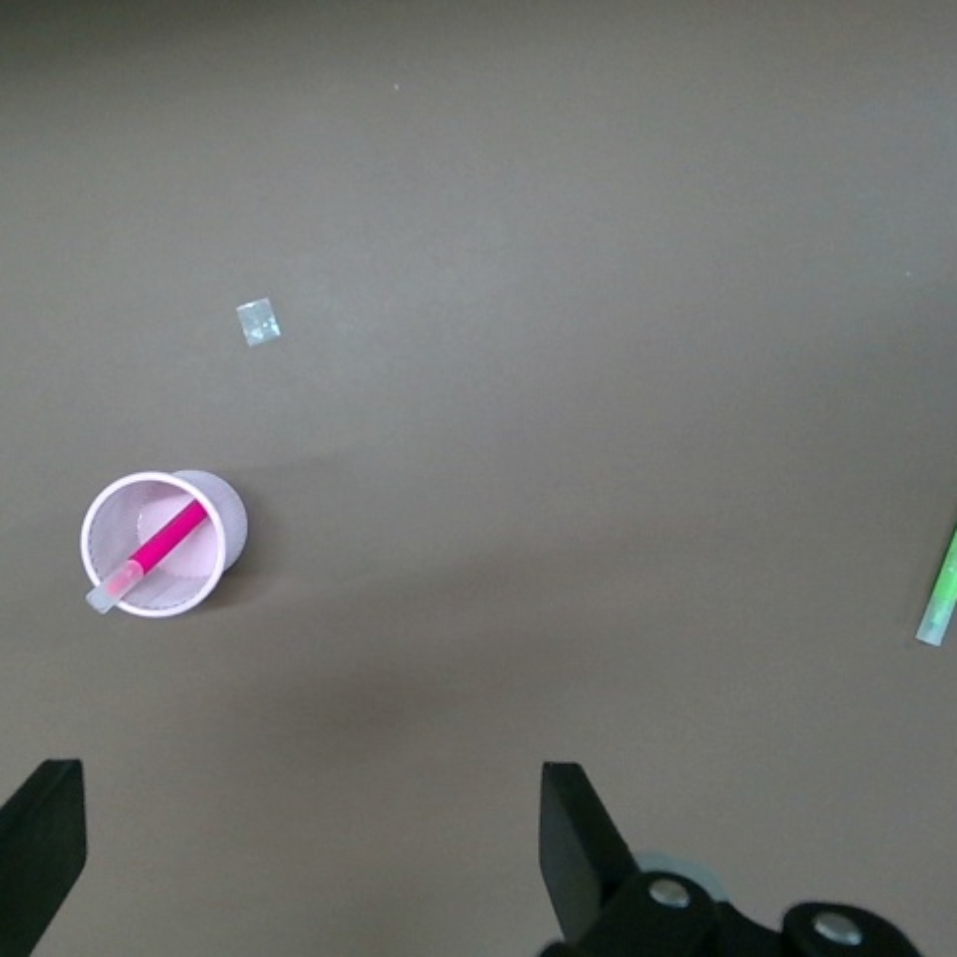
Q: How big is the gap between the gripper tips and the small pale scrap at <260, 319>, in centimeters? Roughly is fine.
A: 43 cm
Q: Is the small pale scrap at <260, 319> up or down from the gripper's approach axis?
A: up
